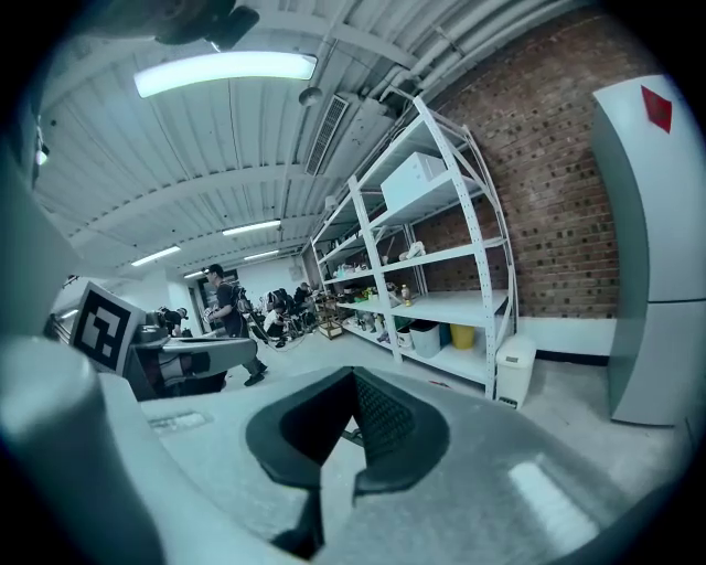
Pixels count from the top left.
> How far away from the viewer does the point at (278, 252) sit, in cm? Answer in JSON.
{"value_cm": 536.5}
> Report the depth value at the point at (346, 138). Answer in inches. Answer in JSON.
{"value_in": 60.2}
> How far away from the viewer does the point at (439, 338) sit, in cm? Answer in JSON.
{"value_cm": 129.2}
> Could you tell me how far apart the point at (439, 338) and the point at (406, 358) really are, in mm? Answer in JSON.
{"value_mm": 548}
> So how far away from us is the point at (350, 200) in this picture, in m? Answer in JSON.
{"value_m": 1.710}
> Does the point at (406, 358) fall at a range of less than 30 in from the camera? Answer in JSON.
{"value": false}
